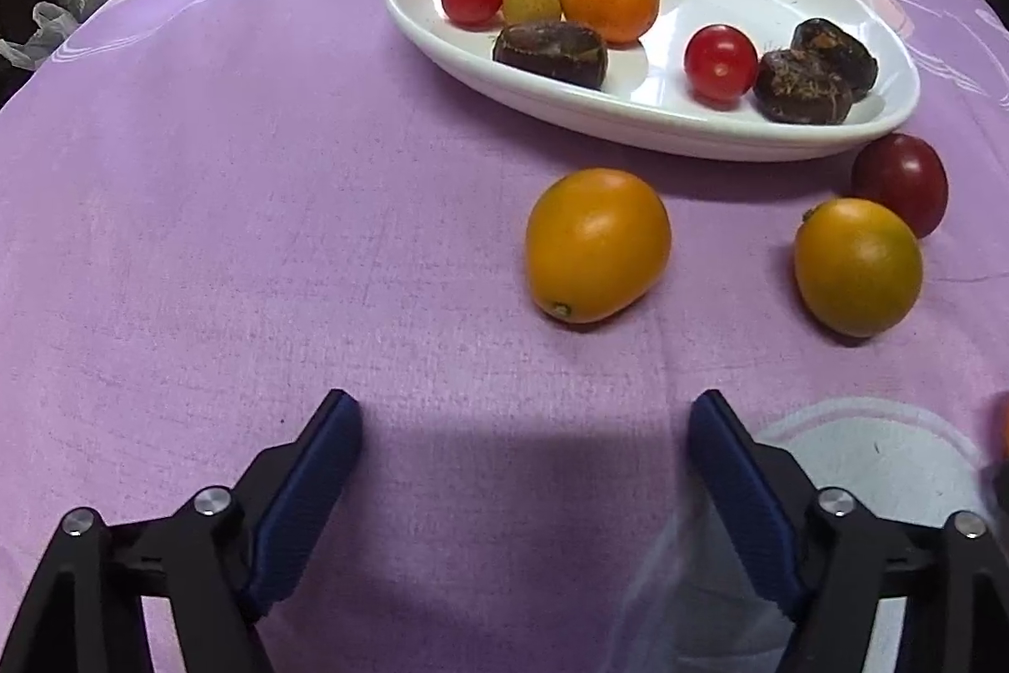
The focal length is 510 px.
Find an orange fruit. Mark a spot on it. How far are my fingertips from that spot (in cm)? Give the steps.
Where the fingertips would meet: pixel (522, 400), depth ≈ 13.1 cm
Orange fruit: pixel (597, 234), depth ≈ 11.6 cm
Ahead = object depth − fingertip depth = 11.6 − 13.1 = -1.5 cm
Right of the fingertips ≈ 1.7 cm
Down from the fingertips ≈ -4.2 cm
Straight-line distance = √(ahead² + right² + down²) = √((-1.5)² + 1.7² + (-4.2)²) = 4.8 cm
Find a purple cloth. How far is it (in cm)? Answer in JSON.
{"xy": [237, 204], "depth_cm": 15.6}
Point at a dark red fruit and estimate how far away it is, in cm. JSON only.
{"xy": [718, 57], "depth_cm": 16.5}
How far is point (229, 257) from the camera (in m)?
0.143
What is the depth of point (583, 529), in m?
0.103
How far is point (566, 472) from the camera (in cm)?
11.1
